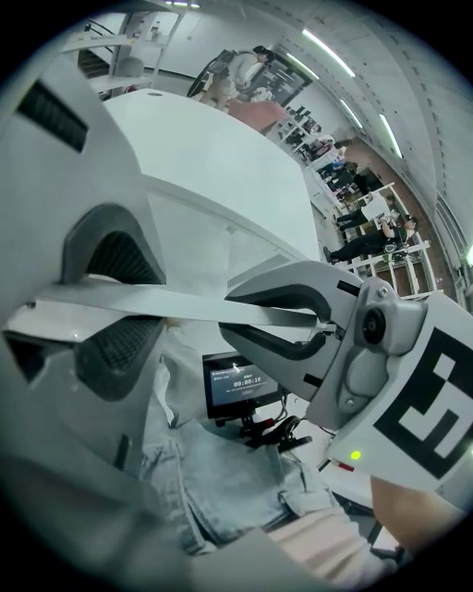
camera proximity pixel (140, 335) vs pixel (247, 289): pixel (140, 335)
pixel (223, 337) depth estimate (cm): 12.1
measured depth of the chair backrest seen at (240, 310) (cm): 11.0
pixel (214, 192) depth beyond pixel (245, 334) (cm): 12.2
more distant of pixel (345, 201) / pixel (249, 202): pixel (345, 201)
